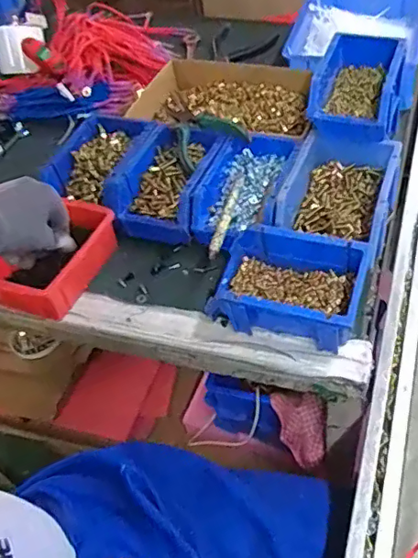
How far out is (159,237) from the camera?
26.59 inches

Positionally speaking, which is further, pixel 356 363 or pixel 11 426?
pixel 11 426

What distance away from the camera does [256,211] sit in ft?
2.223

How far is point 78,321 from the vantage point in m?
0.632

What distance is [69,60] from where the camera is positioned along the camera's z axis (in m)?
0.896

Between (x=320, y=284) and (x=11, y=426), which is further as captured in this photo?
(x=11, y=426)

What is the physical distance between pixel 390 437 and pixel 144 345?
28.0cm

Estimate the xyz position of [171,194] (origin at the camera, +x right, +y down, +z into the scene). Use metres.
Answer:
(-0.042, -0.106, 0.690)

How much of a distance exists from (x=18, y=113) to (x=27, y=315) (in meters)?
0.413

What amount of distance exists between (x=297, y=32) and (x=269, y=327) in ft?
1.735

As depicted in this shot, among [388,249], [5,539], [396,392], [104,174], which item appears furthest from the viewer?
[104,174]

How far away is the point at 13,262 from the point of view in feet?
2.015

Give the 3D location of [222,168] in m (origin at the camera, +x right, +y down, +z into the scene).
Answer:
(0.021, -0.139, 0.688)

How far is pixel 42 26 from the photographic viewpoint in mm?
960

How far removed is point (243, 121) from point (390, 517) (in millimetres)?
554

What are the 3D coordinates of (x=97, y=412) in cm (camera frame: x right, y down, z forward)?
(-19.0, 23.9, 98.5)

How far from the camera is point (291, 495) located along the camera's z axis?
1.895ft

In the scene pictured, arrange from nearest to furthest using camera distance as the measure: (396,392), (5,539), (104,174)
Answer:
(5,539) → (396,392) → (104,174)

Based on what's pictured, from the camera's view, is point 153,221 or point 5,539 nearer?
point 5,539

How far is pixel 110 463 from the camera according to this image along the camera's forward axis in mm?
543

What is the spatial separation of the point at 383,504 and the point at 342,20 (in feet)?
2.663

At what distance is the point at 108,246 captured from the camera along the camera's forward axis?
67.2 centimetres

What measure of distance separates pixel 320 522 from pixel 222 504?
0.108 metres
